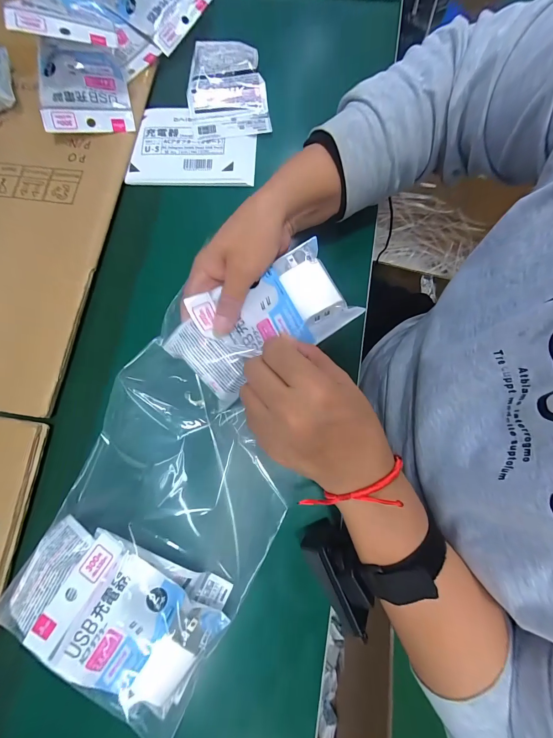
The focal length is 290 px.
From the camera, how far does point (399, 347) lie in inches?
13.62

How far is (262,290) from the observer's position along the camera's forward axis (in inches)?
9.79

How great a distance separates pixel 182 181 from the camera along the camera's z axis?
344 mm

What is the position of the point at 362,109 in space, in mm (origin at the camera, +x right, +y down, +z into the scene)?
(70, -212, 234)

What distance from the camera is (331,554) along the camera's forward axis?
22.3 centimetres

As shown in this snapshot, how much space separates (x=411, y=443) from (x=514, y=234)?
0.189m

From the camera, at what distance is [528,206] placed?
0.185 metres

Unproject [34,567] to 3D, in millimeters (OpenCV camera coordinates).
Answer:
(-203, 167, 238)

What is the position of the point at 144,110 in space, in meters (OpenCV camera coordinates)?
(-0.170, -0.332, 0.364)

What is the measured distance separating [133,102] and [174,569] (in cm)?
53.7

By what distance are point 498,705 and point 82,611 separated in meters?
0.293

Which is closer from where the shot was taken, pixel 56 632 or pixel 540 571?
pixel 540 571

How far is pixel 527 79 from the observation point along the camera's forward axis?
0.597 ft

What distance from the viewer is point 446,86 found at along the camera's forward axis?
0.743 ft

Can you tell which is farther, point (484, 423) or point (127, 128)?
point (127, 128)

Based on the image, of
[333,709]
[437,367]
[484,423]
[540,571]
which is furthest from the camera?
[333,709]

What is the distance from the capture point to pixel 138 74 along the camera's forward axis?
1.198 ft

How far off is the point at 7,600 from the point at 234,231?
0.362m

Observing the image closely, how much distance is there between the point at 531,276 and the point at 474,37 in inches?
7.68

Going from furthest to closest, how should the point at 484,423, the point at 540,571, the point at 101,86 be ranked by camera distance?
the point at 101,86 → the point at 484,423 → the point at 540,571

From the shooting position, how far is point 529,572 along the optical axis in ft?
0.551

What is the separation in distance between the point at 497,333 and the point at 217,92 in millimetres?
421

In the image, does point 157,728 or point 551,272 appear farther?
point 157,728
